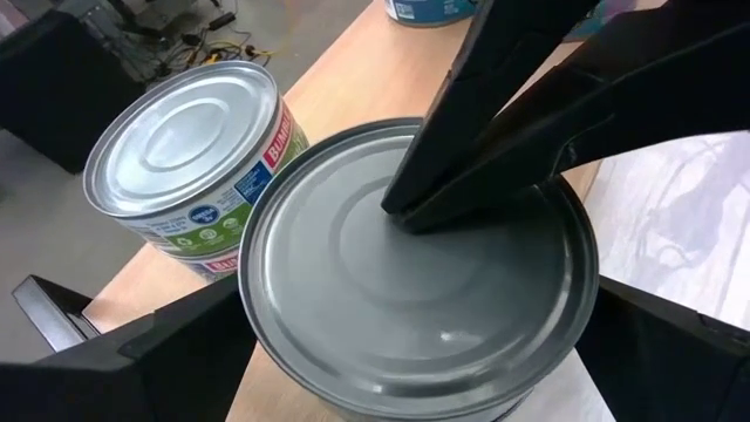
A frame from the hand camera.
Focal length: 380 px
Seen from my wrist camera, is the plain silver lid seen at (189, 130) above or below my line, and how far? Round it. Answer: 0.04 metres up
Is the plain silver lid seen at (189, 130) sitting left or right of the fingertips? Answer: Left
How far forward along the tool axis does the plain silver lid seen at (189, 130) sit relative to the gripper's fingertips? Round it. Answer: 0.06 metres
